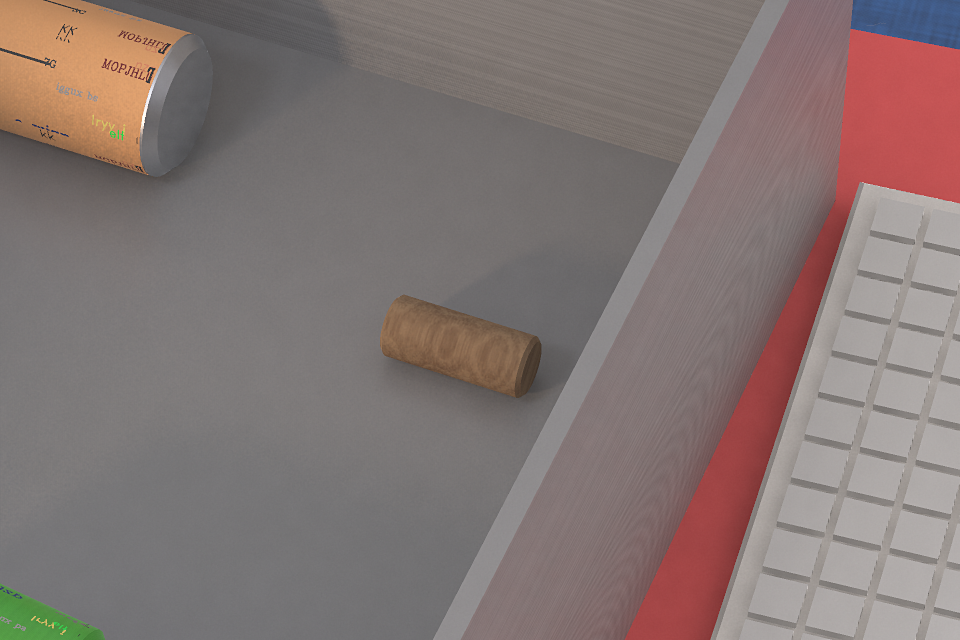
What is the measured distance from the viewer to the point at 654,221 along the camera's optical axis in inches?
43.16

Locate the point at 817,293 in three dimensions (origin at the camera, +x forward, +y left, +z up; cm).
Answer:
(130.0, -11.9, 0.9)

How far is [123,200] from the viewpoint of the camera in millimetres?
1329

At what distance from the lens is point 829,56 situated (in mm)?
1241

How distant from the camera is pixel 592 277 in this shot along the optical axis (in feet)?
4.27

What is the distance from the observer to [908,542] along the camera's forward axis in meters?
1.21

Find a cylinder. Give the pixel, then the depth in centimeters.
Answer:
(460, 346), 125.7 centimeters

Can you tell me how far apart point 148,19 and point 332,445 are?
0.22m

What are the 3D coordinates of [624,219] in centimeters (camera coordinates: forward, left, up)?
(132.0, -5.2, 3.6)

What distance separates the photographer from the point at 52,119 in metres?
1.31

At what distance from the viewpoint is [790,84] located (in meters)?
1.19

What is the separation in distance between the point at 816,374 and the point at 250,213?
215 mm

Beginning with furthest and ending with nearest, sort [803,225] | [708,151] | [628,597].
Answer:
[803,225]
[628,597]
[708,151]

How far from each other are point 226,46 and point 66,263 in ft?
0.39

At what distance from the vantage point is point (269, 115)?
1.35 meters

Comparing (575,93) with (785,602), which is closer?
(785,602)

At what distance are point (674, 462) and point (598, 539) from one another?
0.08 meters

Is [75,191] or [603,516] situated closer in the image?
[603,516]
